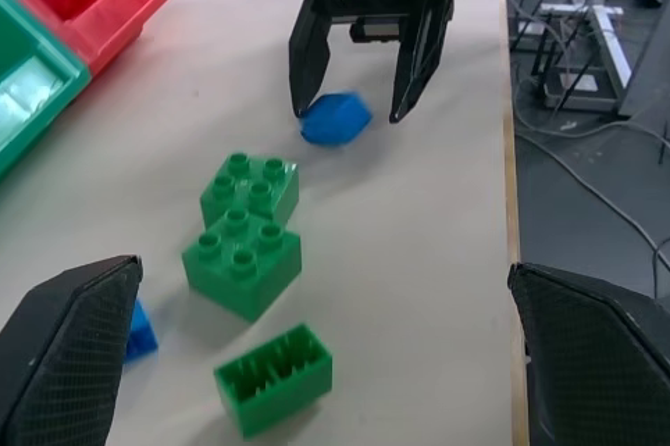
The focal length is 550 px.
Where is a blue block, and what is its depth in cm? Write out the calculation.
Pixel: (335, 117)
Opposite edges: (302, 119), (370, 119)
Apparent span = 370 - 302 = 68 px
Actual span ≈ 3.4 cm
Distance from the camera = focal length · actual span / apparent span = 550 · 3.4 / 68 = 27.5 cm
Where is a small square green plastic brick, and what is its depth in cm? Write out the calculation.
Pixel: (274, 381)
Opposite edges: (260, 347), (294, 413)
Apparent span = √((294 - 260)² + (413 - 347)²) = 74 px
Actual span ≈ 2.3 cm
Distance from the camera = focal length · actual span / apparent span = 550 · 2.3 / 74 = 17.1 cm
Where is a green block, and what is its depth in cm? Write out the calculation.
Pixel: (242, 261)
Opposite edges: (209, 298), (276, 224)
Apparent span = √((276 - 209)² + (298 - 224)²) = 100 px
Actual span ≈ 3.7 cm
Distance from the camera = focal length · actual span / apparent span = 550 · 3.7 / 100 = 20.4 cm
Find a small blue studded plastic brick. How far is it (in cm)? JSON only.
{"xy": [141, 342], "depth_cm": 18.9}
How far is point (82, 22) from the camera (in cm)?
29.1
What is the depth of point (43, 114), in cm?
25.3
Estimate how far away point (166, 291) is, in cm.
21.5
